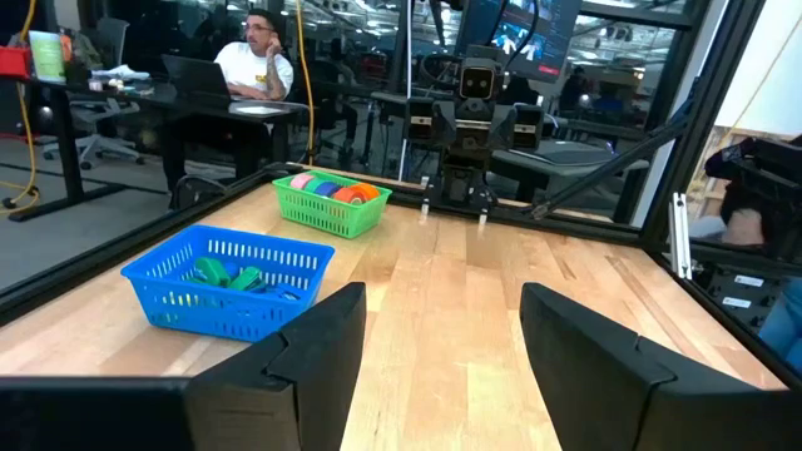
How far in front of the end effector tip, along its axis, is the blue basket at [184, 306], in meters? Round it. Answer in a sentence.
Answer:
Along the gripper's pointing direction, the blue basket at [184, 306] lies ahead of the fingertips by 0.20 m.
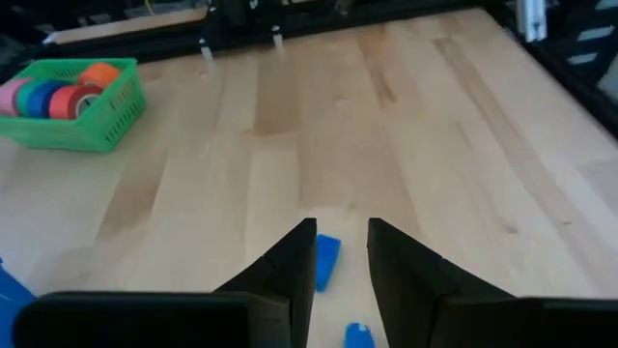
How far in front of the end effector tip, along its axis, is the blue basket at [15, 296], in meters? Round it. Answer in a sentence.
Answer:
Along the gripper's pointing direction, the blue basket at [15, 296] lies ahead of the fingertips by 0.08 m.
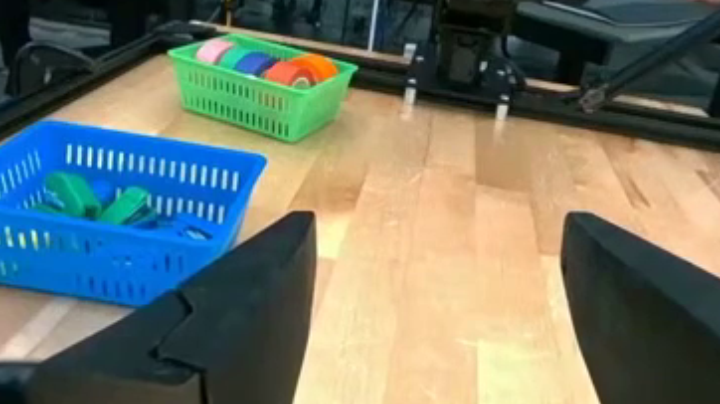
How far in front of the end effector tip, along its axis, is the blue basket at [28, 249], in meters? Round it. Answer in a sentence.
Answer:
Along the gripper's pointing direction, the blue basket at [28, 249] lies ahead of the fingertips by 0.20 m.
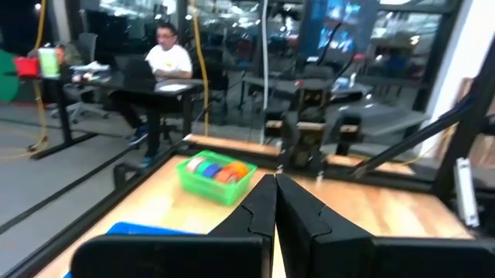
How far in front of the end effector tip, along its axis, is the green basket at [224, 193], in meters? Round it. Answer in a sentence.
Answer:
Along the gripper's pointing direction, the green basket at [224, 193] lies ahead of the fingertips by 0.35 m.
